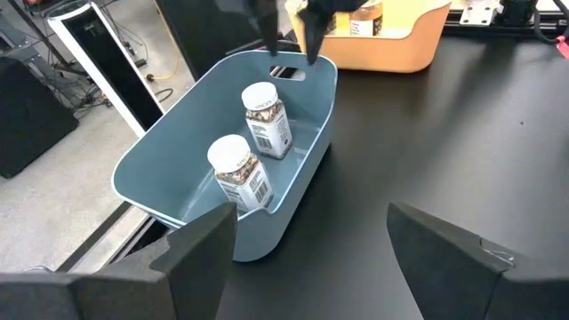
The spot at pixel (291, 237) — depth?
roughly 13.9 inches
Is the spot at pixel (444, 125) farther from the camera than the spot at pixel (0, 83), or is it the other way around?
the spot at pixel (0, 83)
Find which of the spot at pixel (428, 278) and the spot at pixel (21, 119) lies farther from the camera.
the spot at pixel (21, 119)
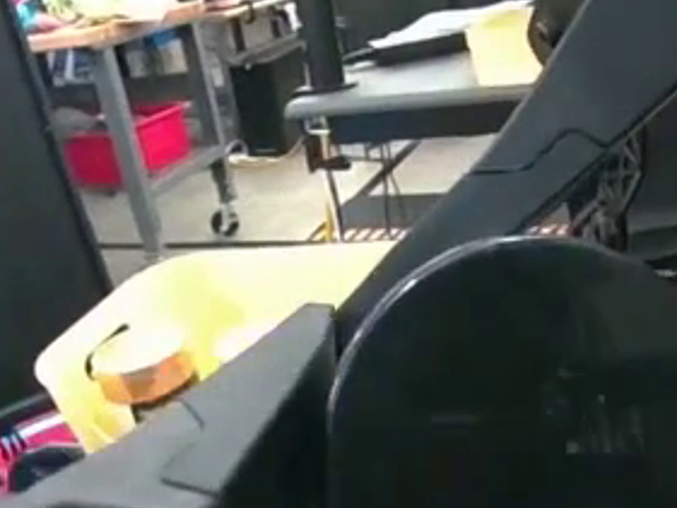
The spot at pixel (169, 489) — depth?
roughly 2.4 inches
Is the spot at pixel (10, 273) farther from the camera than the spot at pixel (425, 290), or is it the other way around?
the spot at pixel (10, 273)
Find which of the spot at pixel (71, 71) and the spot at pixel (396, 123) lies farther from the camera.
the spot at pixel (71, 71)
